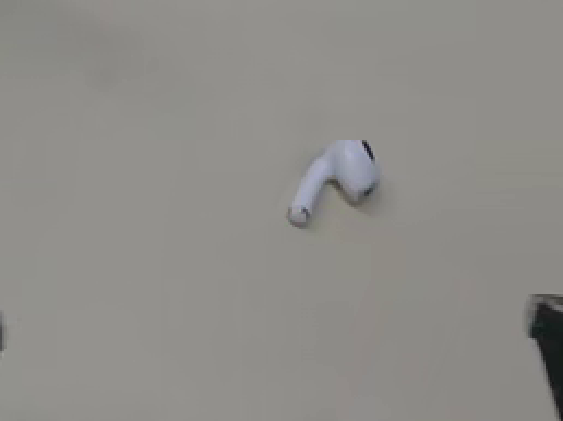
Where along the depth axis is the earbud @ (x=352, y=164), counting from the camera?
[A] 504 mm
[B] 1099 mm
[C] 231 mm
C
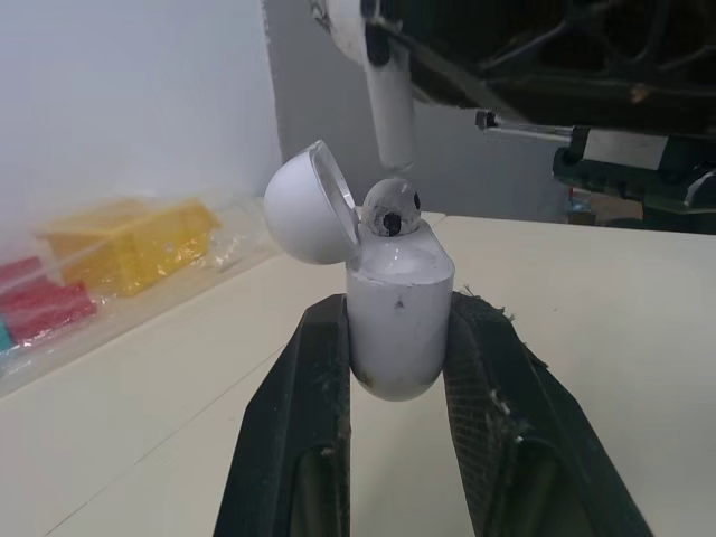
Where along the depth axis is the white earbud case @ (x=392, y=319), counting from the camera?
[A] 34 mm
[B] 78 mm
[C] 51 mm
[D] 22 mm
B
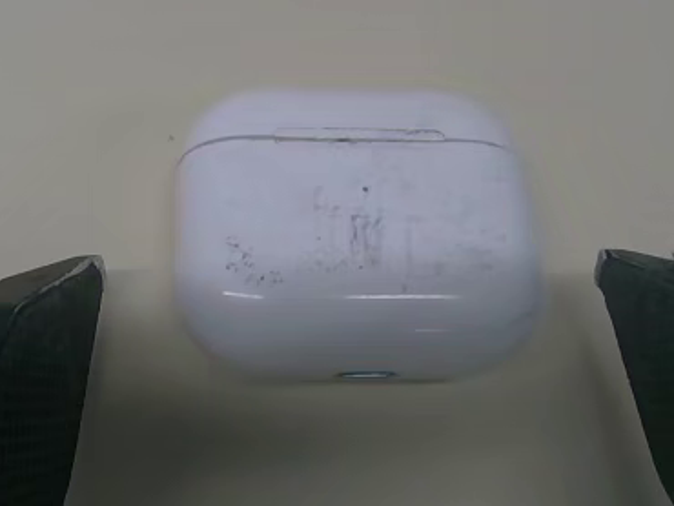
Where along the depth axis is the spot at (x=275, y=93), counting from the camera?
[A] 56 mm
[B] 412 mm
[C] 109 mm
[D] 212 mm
C
